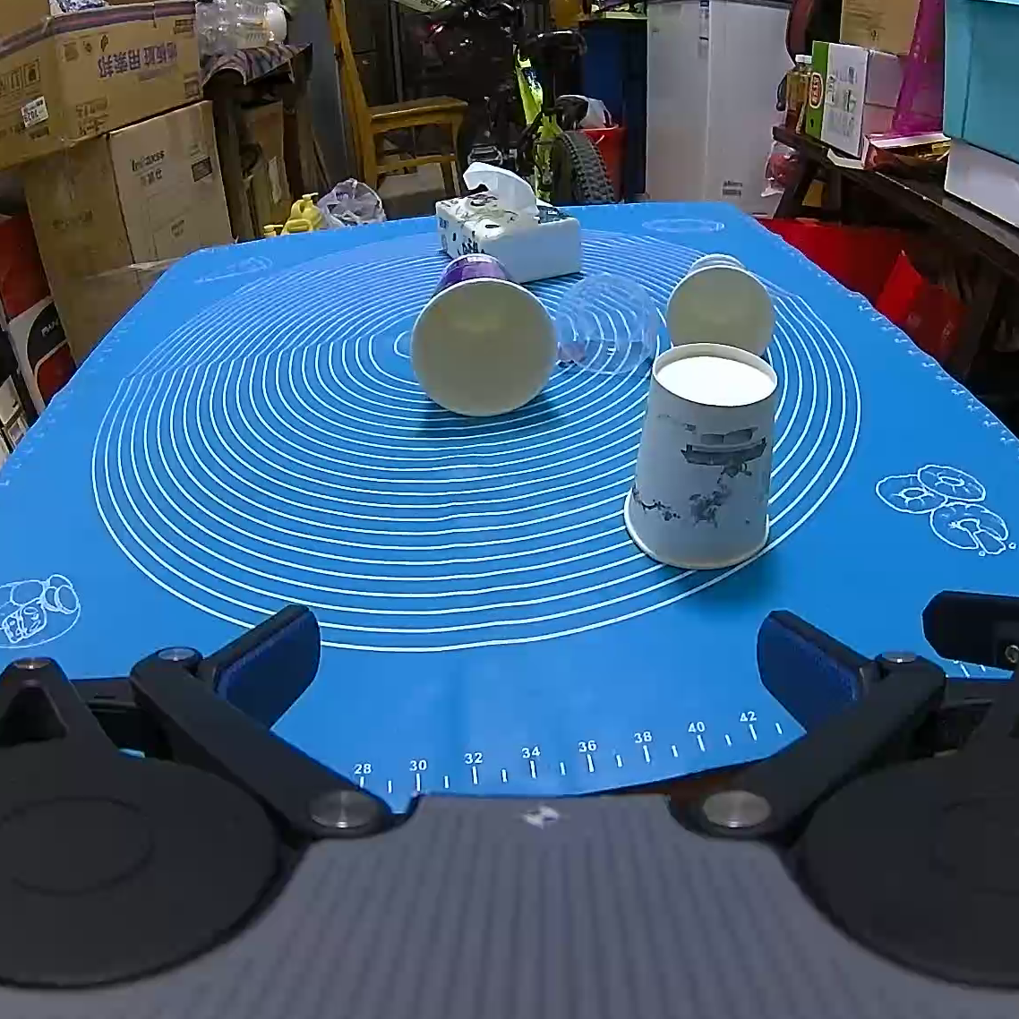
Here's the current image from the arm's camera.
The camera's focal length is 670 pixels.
<question>From the middle of the image, which direction, left or right, should a sideways sweep go so that it meets the white cup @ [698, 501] on its way to the border?</question>
<answer>right</answer>
<question>Reading the photo left to right like a line of English text, do you come to the white cup before or after the photo's centre?</question>
<answer>after</answer>
